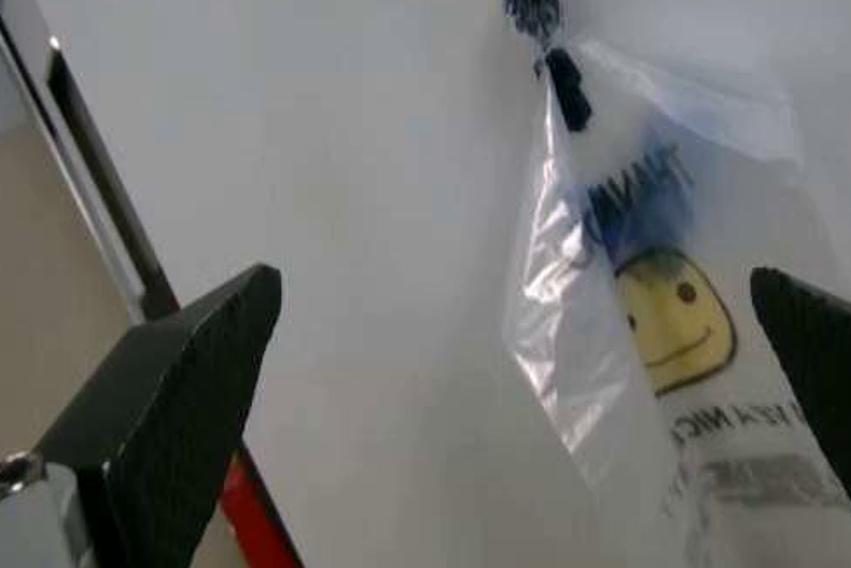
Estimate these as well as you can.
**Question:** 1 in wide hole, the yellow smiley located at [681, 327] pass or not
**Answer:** No.

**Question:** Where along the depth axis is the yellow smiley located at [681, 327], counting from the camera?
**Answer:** Roughly 16.7 in from the viewpoint.

